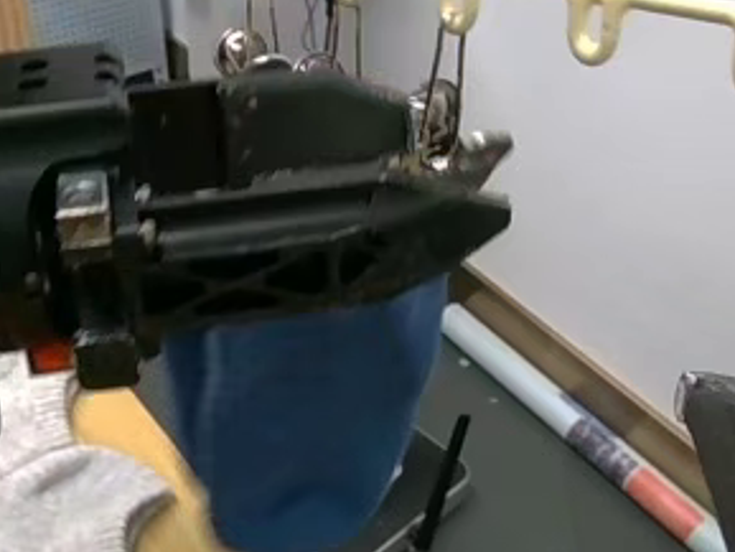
1. Next: point x=372, y=471 or point x=336, y=248, which is closer to the camera?
Point x=336, y=248.
2. Please tell me the depth of point x=95, y=270 as seen from the camera. [centimeters]
17.5 centimeters.
3. From this vantage point, how far off is point x=100, y=263? [centimeters]
17.4 centimeters.
